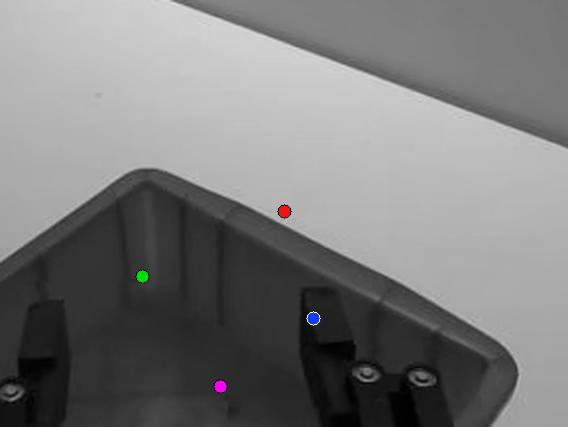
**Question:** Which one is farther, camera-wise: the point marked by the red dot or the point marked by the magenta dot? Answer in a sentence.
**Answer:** When the point marked by the red dot and the point marked by the magenta dot are compared by camera distance, the farther is the point marked by the red dot.

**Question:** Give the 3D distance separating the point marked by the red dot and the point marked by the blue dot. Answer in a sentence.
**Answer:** Measured point to point, the point marked by the red dot and the point marked by the blue dot are 11.2 inches apart.

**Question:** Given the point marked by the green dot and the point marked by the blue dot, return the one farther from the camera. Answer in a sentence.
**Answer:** From the camera's viewpoint, the farther of the point marked by the green dot and the point marked by the blue dot is the point marked by the green dot.

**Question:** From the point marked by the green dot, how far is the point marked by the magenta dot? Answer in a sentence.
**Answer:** The point marked by the green dot and the point marked by the magenta dot are 2.6 inches apart.

